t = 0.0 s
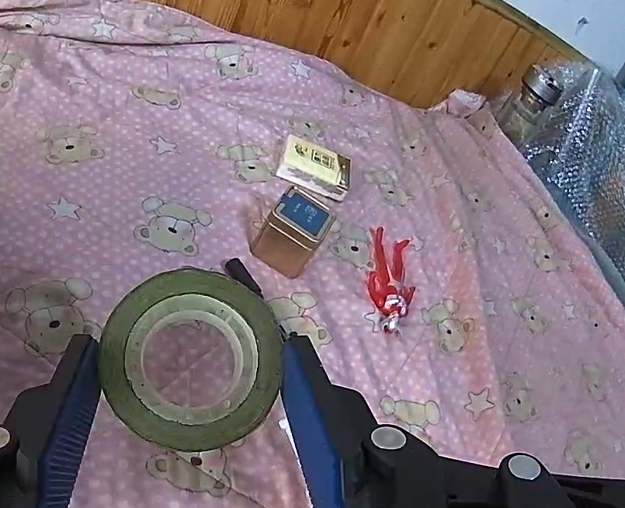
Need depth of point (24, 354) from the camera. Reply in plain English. It's roughly 25.6 cm from the lens.
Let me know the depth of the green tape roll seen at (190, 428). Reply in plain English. It's about 11.7 cm away.
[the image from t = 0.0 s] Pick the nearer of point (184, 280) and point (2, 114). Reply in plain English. Point (184, 280) sits closer.
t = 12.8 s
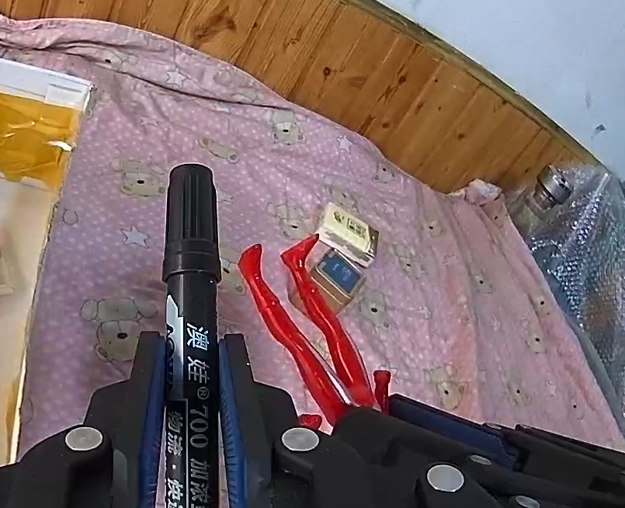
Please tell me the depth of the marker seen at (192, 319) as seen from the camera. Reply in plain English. 11.7 cm from the camera.
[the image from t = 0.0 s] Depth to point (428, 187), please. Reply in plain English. Estimated at 60.4 cm.
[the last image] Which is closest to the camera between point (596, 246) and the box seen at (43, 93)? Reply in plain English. The box seen at (43, 93) is closer to the camera.
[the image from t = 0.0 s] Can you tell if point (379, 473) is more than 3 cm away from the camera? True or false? true
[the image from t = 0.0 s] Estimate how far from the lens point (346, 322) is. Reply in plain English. 39.9 cm, roughly.
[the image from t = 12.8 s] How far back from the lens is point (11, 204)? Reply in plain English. 34.3 cm or so.
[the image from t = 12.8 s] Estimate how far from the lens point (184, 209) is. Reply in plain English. Roughly 13.1 cm.
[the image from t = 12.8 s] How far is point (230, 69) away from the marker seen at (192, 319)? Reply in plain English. Around 56.1 cm, point to point.
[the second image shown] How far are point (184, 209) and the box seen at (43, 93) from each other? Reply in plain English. That's roughly 26.6 cm.
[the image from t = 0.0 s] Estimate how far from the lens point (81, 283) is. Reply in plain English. It's about 30.6 cm away.
